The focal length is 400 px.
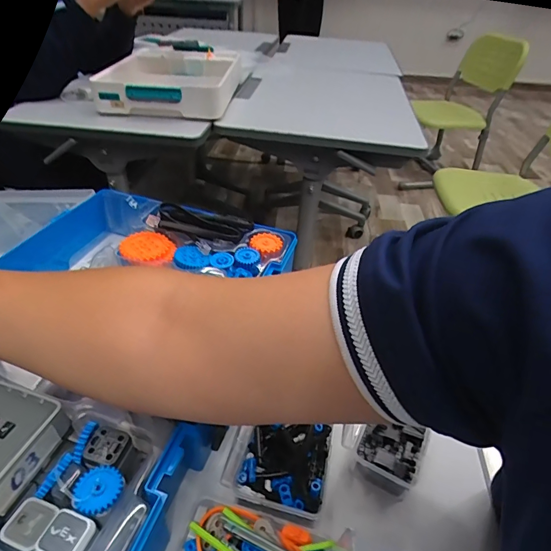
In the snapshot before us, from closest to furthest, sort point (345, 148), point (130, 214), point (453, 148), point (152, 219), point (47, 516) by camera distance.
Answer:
1. point (47, 516)
2. point (152, 219)
3. point (130, 214)
4. point (345, 148)
5. point (453, 148)

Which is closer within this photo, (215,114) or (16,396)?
(16,396)

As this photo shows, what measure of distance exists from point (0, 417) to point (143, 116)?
789 millimetres

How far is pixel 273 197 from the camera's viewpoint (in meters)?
1.762

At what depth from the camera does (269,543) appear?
0.800ft

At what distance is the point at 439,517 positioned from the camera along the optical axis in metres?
0.292

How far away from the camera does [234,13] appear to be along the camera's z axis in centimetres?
200.4

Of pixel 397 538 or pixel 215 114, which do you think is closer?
pixel 397 538

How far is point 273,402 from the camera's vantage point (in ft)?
0.663

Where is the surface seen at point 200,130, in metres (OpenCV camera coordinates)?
(-0.170, -0.329, 0.898)

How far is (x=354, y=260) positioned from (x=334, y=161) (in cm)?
75.8

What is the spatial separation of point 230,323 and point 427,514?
221 millimetres

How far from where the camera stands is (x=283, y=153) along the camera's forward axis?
3.075ft

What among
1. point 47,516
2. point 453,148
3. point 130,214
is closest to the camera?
point 47,516

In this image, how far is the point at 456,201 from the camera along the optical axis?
1.355 meters

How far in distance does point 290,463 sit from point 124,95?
84.1 centimetres

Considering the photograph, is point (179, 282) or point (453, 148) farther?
point (453, 148)

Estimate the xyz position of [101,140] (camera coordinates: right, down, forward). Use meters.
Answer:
(-0.374, -0.291, 0.849)

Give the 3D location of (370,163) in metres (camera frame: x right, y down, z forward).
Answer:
(0.215, -0.255, 0.910)

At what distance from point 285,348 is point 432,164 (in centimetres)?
210.7

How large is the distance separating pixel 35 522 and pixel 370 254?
0.775 feet

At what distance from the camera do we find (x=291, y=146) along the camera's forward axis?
899 millimetres

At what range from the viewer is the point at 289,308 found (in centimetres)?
19.5
